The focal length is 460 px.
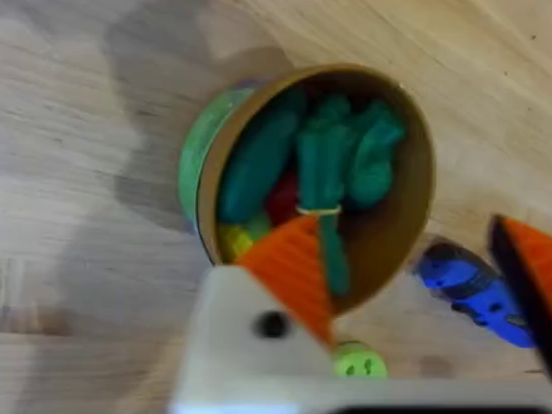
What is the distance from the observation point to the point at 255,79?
0.990 ft

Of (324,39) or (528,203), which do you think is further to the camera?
(528,203)

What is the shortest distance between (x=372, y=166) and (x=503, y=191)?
27.5cm

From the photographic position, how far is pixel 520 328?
17.51 inches

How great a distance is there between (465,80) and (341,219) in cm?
18.3

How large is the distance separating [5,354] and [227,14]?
242mm

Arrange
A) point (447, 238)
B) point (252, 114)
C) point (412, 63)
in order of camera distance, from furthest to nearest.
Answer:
point (447, 238) > point (412, 63) > point (252, 114)

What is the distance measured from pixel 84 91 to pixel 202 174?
9.6 centimetres

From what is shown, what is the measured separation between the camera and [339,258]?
24.8 centimetres

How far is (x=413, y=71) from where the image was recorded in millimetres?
361

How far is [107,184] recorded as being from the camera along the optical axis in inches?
10.88

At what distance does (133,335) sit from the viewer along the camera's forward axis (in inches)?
12.15

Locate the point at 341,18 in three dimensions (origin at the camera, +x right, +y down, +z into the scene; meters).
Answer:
(0.046, -0.132, 0.319)

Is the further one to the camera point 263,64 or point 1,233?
point 263,64

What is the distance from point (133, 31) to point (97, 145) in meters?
0.07

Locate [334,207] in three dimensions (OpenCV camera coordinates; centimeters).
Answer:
(3.2, 0.0, 24.3)

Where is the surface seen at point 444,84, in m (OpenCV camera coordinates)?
(0.142, -0.103, 0.378)

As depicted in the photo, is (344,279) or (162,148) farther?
(162,148)

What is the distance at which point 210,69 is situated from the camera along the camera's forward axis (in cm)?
28.7

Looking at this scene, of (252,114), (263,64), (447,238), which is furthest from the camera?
(447,238)

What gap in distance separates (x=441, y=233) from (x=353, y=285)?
0.629 ft

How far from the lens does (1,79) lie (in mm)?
240

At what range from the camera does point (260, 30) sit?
295 mm
